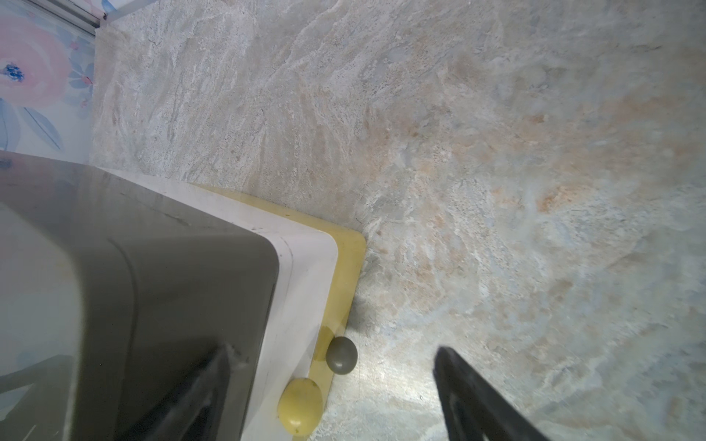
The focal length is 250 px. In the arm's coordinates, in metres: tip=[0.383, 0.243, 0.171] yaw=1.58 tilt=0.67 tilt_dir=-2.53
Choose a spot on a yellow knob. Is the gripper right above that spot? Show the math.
Yellow knob: at (300, 408)
Spot straight below the gripper: (406, 288)
Gap right in the picture ~ -0.050 m
Gap up in the picture ~ -0.057 m
Picture right, in the arm's axes = (cos(yaw), sin(yaw)) = (cos(1.58), sin(1.58)) = (-0.009, 1.000)
Picture up, in the arm's axes = (-sin(yaw), cos(yaw)) = (-1.000, -0.009)
Move = gap right * picture right + gap up * picture up = -0.050 * (-0.009, 1.000) + (-0.057) * (-1.000, -0.009) = (0.057, -0.049) m
Goal = tip + move = (0.383, 0.243) + (0.057, -0.049) = (0.440, 0.194) m
Length of the move = sqrt(0.057**2 + (-0.049)**2) = 0.075 m
Lined up (within 0.02 m)? 0.075 >= 0.02, so no
